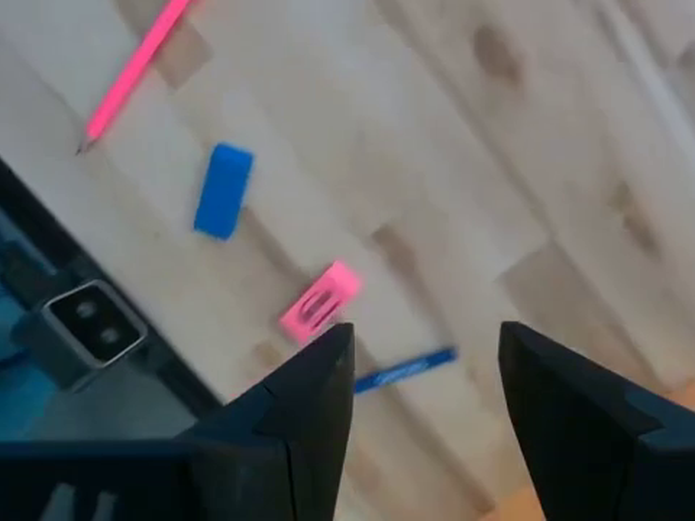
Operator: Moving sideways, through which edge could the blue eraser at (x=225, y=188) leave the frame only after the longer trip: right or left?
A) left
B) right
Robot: B)
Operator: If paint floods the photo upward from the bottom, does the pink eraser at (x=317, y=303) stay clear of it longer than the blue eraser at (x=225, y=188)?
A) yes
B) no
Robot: B)
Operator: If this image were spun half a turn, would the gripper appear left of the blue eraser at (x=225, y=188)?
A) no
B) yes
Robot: B)
